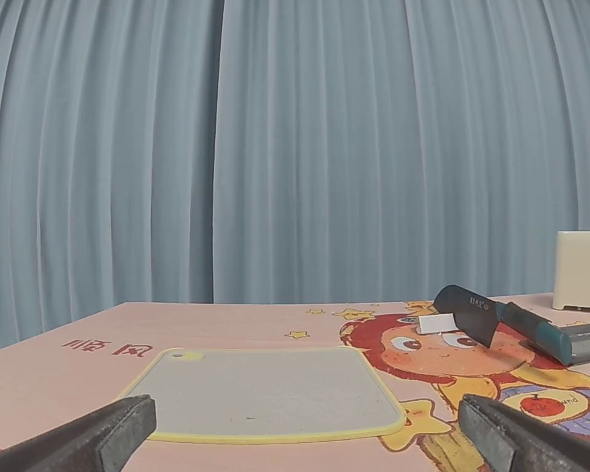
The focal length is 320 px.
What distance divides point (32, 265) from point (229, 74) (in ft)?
4.05

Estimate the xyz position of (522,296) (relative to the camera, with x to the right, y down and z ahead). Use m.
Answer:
(0.546, 0.143, 0.670)

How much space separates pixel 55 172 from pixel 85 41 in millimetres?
644

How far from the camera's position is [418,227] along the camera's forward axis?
1193 millimetres

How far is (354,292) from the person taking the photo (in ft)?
3.94

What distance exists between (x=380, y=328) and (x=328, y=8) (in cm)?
133.2

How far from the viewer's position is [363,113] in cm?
120.4

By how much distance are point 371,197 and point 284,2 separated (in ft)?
3.04

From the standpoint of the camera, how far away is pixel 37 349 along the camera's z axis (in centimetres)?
36.8

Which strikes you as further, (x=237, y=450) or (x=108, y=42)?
(x=108, y=42)

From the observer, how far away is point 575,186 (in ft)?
3.87

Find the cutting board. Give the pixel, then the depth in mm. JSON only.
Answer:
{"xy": [263, 389], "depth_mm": 297}

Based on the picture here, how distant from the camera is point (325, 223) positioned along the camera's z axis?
3.904 feet

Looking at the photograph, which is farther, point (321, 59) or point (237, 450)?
point (321, 59)

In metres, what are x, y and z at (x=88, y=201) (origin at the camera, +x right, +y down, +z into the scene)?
(-0.898, -0.151, 1.256)

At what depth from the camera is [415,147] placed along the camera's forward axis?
1199 millimetres

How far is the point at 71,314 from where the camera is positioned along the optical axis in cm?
124.3
